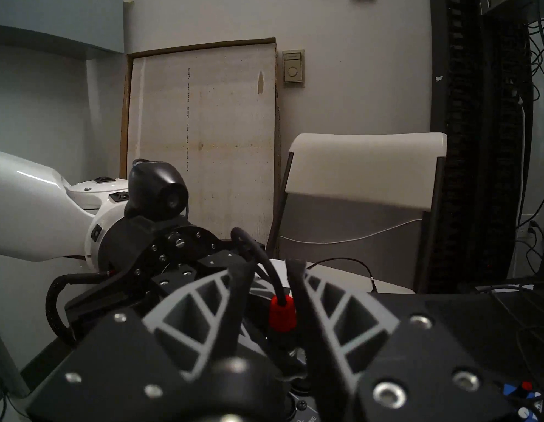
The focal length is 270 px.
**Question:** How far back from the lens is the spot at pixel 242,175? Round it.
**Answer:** 0.98 meters.

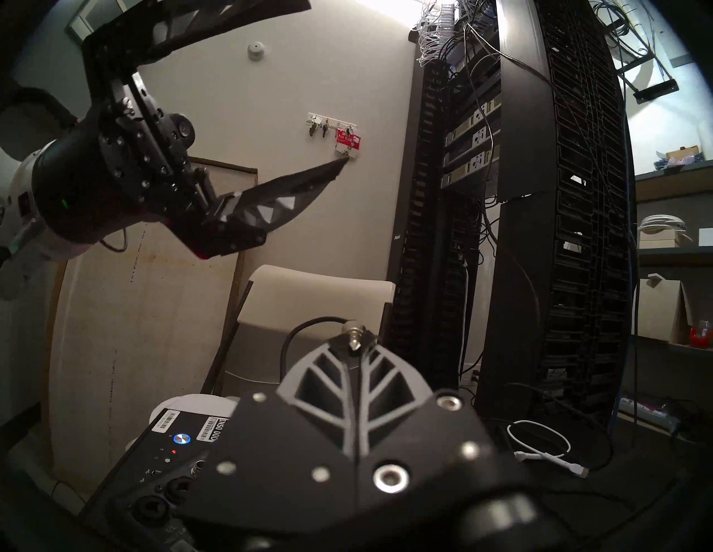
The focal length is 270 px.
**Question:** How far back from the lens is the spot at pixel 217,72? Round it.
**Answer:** 1.02 meters.

